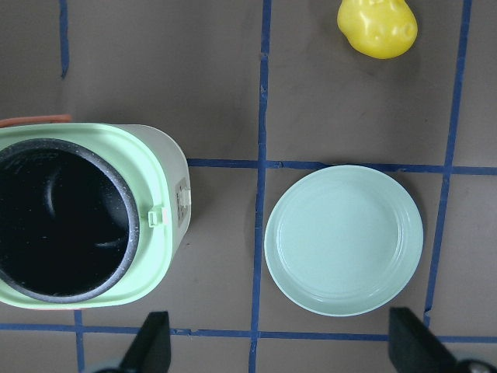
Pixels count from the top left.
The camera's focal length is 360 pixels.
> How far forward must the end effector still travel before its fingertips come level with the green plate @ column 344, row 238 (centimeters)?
31.2 cm forward.
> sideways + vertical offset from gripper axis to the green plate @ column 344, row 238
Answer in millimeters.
It's 111 mm to the right and 40 mm down in the gripper's frame.
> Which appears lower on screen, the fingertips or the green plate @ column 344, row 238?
In the photo, the fingertips appear lower than the green plate @ column 344, row 238.
